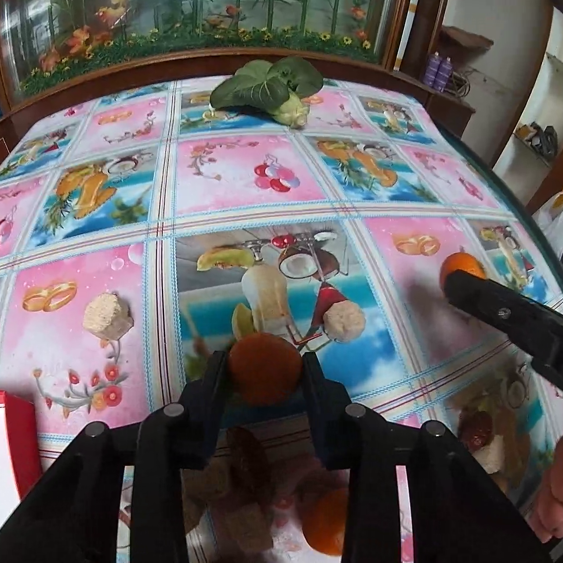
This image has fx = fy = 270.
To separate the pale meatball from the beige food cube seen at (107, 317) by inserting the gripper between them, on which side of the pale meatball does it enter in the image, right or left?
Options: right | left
left
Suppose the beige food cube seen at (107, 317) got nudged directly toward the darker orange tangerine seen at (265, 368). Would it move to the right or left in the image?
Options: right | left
right
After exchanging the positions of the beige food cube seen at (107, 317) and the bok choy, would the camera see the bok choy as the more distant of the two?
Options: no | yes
no
